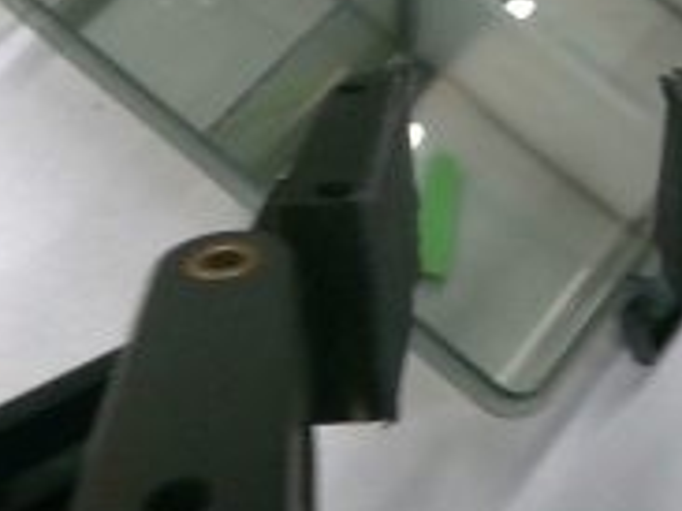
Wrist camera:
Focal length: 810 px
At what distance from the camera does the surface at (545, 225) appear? 6.4 in
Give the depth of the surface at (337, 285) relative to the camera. 3.3 in
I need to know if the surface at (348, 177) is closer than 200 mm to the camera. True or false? true
